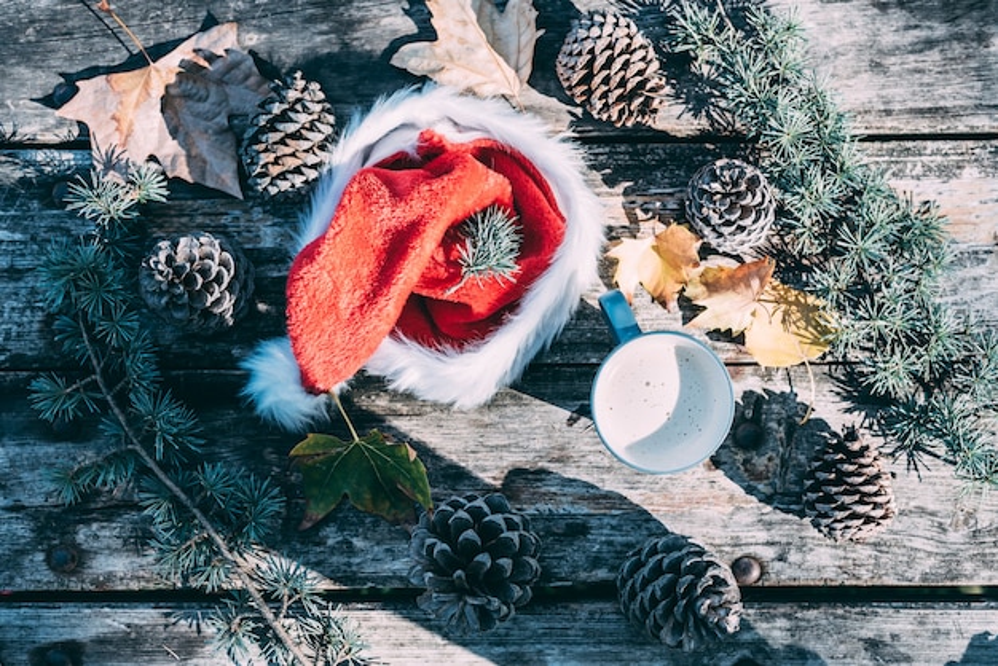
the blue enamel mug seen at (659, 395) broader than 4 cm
yes

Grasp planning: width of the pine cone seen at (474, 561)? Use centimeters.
about 7.7 cm

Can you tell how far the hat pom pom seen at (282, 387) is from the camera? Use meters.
about 0.767 m

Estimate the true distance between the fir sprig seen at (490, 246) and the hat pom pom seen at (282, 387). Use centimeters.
about 15.3 cm

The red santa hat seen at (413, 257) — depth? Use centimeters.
about 73.3 cm

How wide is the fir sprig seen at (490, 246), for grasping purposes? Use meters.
about 0.033 m

